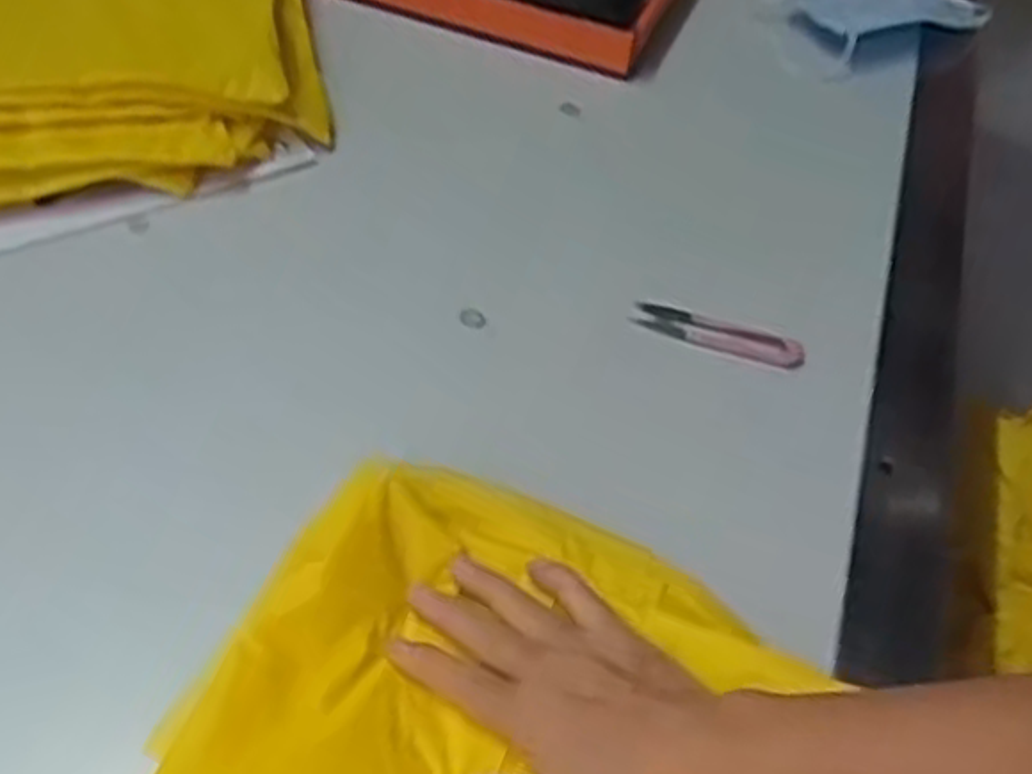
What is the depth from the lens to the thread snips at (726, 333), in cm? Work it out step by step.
Edges: (632, 313), (805, 359)
Real size parallel to the image plane ≈ 10.7 cm
Size in pixels = √((805 - 632)² + (359 - 313)²) = 179 px
Focal length ≈ 1160 px
Distance = focal length × real size / size in pixels = 1160 × 10.7 / 179 = 69.3 cm
